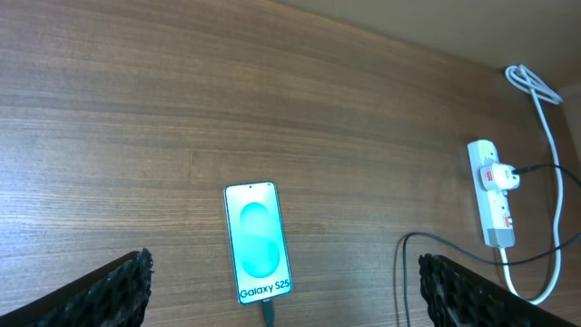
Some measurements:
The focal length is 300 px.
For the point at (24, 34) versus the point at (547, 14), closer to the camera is the point at (24, 34).
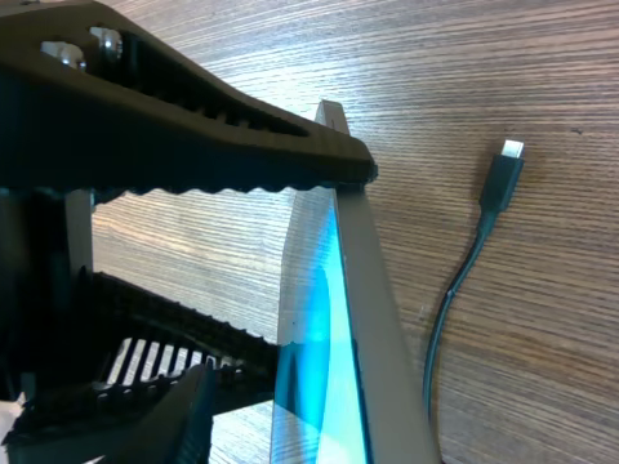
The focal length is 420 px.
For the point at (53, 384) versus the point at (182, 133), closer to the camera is the point at (182, 133).
